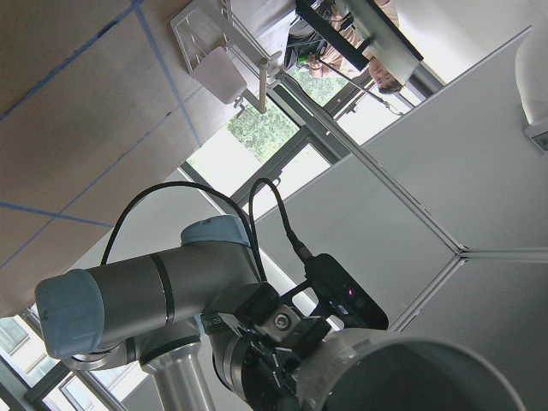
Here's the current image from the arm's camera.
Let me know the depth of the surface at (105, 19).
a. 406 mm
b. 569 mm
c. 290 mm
b
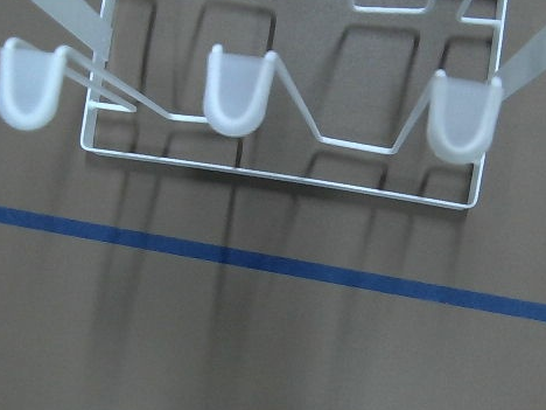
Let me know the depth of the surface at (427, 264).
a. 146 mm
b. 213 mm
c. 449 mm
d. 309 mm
d
